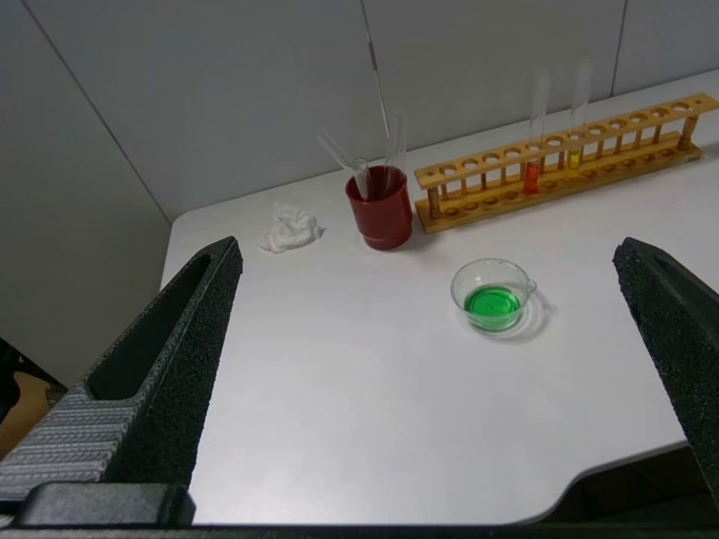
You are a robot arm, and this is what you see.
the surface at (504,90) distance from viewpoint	77.3 centimeters
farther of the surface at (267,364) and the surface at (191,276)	the surface at (267,364)
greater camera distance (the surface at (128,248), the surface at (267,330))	the surface at (128,248)
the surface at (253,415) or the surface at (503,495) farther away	the surface at (253,415)
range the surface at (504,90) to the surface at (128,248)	70.9 centimeters
